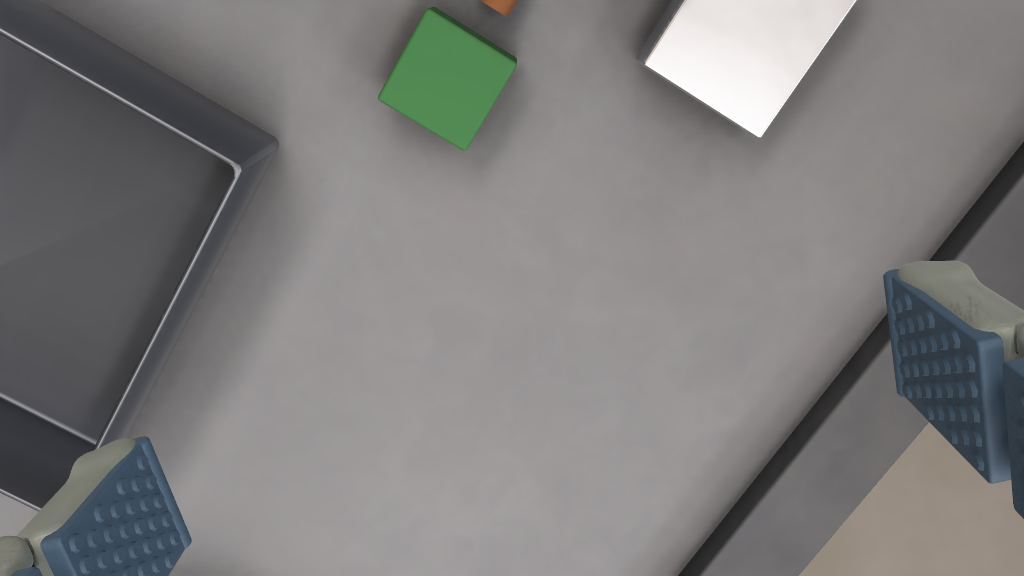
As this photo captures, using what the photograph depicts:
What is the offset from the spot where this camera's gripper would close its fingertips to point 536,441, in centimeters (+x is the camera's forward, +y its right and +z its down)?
(36.1, 1.3, 6.6)

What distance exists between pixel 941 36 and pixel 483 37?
22.9 centimetres

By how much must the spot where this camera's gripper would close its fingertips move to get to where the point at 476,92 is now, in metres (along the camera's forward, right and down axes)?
(0.267, -0.018, -0.117)

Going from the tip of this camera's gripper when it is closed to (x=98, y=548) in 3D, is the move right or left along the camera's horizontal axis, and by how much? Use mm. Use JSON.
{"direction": "left", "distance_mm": 69}

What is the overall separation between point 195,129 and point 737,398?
0.323 metres

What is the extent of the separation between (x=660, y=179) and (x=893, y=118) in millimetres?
122

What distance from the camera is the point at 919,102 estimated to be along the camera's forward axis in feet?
1.526

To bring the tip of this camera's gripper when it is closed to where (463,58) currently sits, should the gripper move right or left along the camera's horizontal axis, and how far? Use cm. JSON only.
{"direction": "left", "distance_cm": 2.4}

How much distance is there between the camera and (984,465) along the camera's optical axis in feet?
0.449

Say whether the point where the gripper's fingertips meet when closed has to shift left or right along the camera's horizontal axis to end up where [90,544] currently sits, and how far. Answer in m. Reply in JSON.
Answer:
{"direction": "left", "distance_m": 0.070}

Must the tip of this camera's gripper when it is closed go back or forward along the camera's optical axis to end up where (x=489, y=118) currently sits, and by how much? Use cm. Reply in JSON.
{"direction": "forward", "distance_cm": 30.1}

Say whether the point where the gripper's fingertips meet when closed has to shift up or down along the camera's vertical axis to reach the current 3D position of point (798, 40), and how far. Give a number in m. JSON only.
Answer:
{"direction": "up", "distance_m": 0.140}

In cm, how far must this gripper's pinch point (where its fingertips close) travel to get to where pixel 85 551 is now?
7.6

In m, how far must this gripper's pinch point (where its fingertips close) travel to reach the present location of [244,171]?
0.286

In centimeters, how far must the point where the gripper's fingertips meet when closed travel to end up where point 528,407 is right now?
35.7

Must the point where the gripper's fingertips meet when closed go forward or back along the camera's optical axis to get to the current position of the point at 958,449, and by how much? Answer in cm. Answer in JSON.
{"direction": "back", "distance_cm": 2.5}

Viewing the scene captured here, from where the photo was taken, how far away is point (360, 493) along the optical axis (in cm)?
54.5

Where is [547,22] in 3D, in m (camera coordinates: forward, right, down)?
(0.455, 0.018, -0.133)

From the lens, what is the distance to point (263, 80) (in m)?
0.467

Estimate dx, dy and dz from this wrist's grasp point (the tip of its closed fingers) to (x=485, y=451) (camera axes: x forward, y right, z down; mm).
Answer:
(364, -17, 73)
